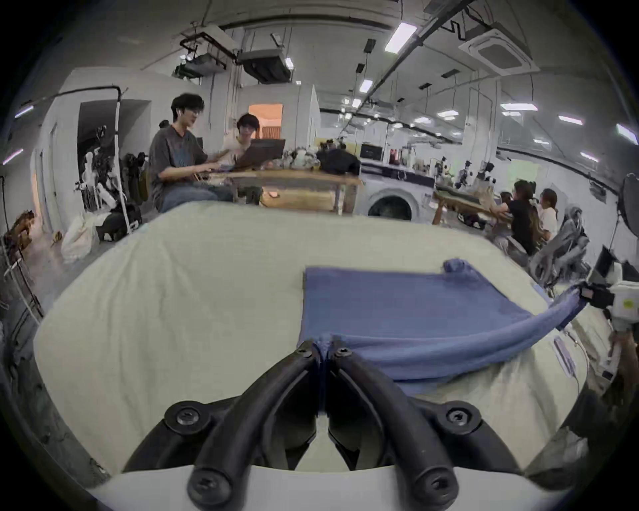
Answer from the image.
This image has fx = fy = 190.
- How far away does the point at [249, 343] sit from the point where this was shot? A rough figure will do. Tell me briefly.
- The camera is separated from the point at [249, 343] by 11 inches.
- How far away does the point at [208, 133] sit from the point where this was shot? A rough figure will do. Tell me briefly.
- The camera is separated from the point at [208, 133] by 164 inches.
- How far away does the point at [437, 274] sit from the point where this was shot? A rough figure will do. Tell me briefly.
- The camera is separated from the point at [437, 274] by 21 inches.
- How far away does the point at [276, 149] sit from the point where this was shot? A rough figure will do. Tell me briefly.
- The camera is separated from the point at [276, 149] by 49 inches.
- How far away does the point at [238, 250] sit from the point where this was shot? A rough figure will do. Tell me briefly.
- The camera is separated from the point at [238, 250] by 21 inches.
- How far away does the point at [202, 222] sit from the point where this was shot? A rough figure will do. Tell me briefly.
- The camera is separated from the point at [202, 222] by 27 inches.
